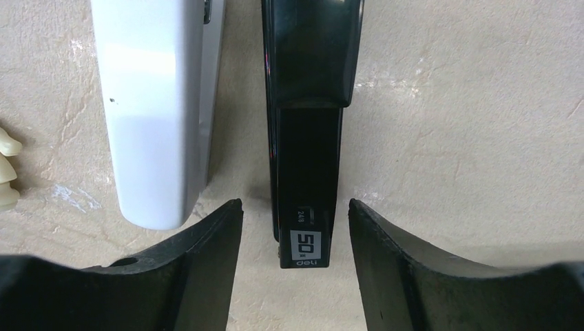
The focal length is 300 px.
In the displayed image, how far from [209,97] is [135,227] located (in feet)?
0.287

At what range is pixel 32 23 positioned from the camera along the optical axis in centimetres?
12.8

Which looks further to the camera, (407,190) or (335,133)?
(407,190)

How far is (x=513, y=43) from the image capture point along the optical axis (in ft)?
0.462

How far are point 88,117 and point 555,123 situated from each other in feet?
0.779

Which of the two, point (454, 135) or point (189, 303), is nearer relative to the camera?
point (189, 303)

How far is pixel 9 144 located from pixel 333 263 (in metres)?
0.176

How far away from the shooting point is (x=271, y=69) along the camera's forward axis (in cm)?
9.8

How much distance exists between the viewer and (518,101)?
151 millimetres

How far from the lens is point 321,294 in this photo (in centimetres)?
18.8

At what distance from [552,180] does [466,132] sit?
0.063 m

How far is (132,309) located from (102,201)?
12.8cm

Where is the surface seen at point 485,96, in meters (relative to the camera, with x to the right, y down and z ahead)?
(0.094, -0.037, 0.149)

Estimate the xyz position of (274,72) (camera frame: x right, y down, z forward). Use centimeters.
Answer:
(-0.8, -3.2, 9.7)

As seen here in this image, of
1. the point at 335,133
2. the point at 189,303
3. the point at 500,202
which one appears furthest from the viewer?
the point at 500,202

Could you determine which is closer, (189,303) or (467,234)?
(189,303)

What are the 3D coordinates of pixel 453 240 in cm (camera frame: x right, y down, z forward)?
(9.4, 4.2, 17.9)

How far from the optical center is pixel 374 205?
0.550ft

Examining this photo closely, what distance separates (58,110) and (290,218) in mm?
122

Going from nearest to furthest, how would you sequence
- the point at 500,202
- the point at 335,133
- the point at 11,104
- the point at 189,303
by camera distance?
the point at 189,303, the point at 335,133, the point at 11,104, the point at 500,202

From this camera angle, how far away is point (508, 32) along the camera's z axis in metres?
0.139

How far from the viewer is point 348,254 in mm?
179

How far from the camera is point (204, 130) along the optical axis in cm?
13.9
